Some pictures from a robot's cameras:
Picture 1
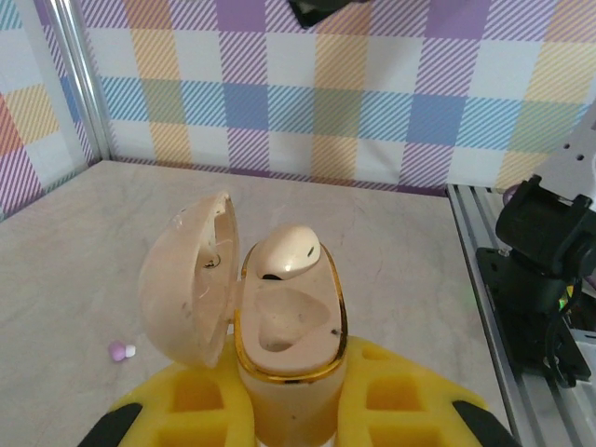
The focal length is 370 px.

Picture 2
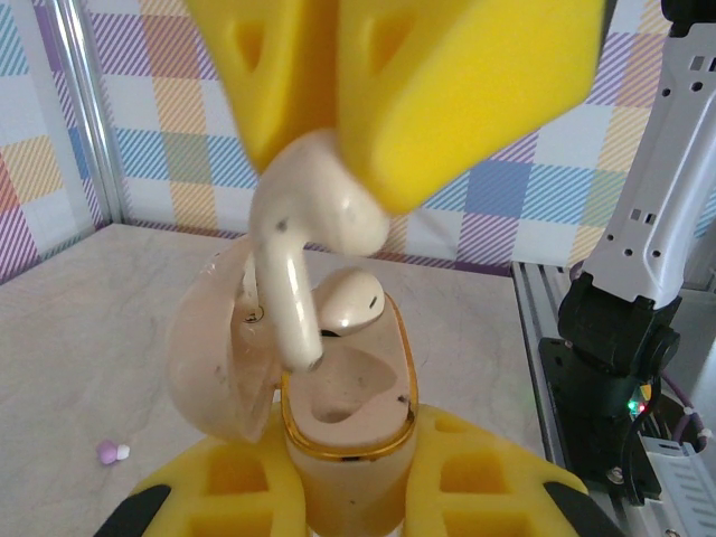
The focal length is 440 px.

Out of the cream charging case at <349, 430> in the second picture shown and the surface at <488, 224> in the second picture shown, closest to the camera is the cream charging case at <349, 430> in the second picture shown.
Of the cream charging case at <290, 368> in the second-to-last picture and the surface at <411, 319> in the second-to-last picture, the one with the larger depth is the surface at <411, 319> in the second-to-last picture.
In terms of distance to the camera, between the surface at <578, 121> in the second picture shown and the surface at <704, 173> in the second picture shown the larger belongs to the surface at <578, 121> in the second picture shown.
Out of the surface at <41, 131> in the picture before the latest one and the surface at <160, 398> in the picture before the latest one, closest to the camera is the surface at <160, 398> in the picture before the latest one.
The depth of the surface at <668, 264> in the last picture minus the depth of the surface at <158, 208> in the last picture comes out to -50 cm.
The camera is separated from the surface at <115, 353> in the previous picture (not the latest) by 36 cm.
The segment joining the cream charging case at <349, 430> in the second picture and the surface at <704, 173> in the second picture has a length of 35 cm.
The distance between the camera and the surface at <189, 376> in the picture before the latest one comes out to 7 cm.
